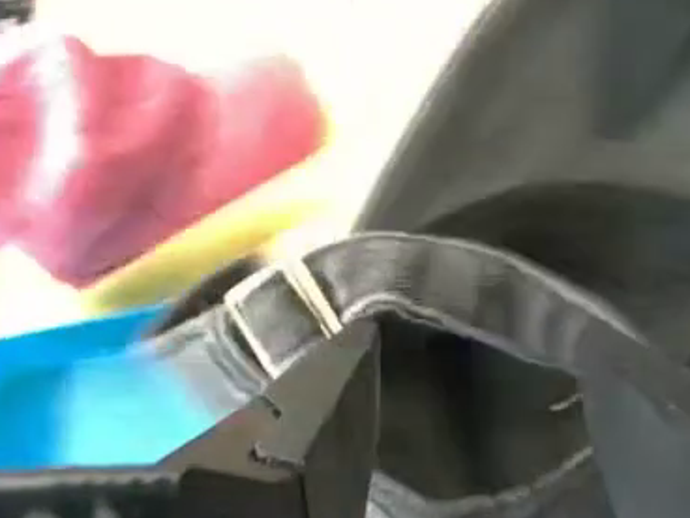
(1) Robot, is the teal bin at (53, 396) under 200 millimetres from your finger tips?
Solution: No
